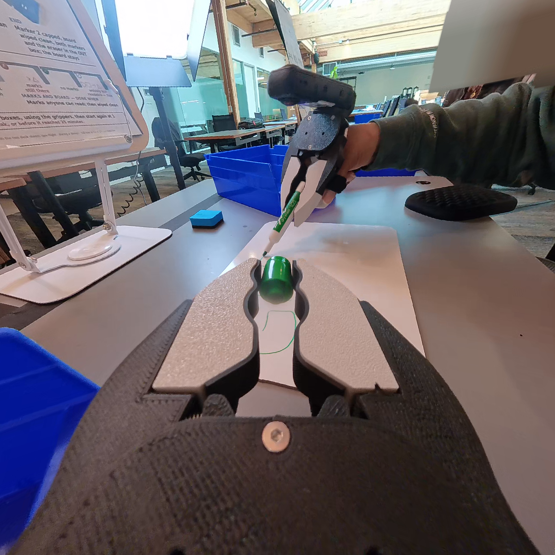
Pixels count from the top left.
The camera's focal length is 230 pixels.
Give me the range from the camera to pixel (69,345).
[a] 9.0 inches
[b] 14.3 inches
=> [a] 9.0 inches
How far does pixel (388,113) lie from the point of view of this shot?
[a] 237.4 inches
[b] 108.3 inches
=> [b] 108.3 inches
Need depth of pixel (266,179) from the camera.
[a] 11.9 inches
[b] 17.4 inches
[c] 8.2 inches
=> [b] 17.4 inches
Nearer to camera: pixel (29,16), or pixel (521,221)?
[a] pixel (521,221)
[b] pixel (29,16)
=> [b] pixel (29,16)
